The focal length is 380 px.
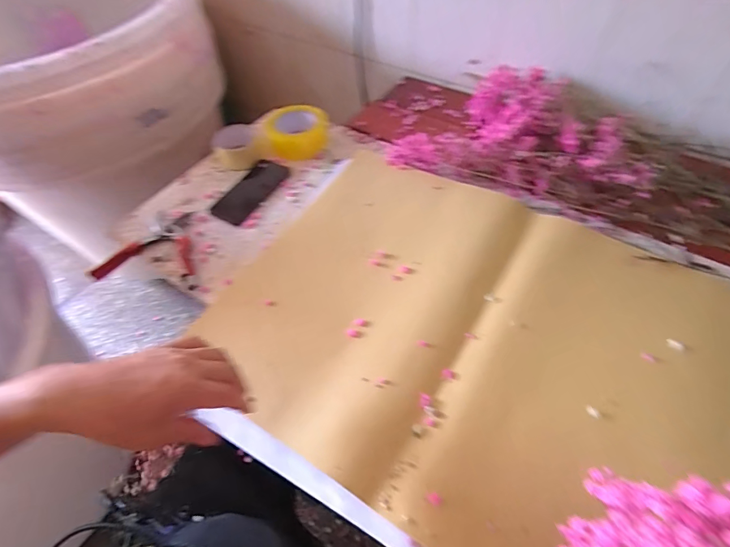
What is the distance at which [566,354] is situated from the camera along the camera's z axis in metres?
0.482

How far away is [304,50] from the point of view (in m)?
1.132

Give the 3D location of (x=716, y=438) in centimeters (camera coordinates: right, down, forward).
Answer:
(38.7, 18.2, 42.1)

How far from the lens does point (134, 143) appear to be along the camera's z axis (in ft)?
2.787

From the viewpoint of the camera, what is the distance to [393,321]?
0.518 metres

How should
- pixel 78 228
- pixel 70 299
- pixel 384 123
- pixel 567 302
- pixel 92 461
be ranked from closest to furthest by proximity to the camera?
pixel 567 302 < pixel 92 461 < pixel 384 123 < pixel 78 228 < pixel 70 299

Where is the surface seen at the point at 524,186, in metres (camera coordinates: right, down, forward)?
(0.281, -0.154, 0.674)

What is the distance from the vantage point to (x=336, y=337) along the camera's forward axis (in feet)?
1.676

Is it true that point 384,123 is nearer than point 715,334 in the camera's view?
No

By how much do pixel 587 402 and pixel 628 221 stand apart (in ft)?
1.131

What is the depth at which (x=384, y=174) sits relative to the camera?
70.4 cm

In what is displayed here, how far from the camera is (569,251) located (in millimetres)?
567

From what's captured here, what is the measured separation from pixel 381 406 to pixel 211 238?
417mm

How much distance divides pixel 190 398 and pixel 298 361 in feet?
0.605

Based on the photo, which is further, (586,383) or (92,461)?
(92,461)

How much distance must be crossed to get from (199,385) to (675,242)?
28.05 inches

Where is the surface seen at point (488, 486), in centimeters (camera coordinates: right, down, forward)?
(12.9, 22.2, 39.9)

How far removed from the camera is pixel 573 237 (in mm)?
583

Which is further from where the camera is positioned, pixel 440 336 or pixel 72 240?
pixel 72 240

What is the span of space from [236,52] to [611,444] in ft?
4.542

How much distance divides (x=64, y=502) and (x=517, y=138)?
942 millimetres

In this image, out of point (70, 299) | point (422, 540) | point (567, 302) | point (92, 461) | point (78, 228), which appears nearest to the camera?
point (422, 540)

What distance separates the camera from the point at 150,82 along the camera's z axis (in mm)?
804
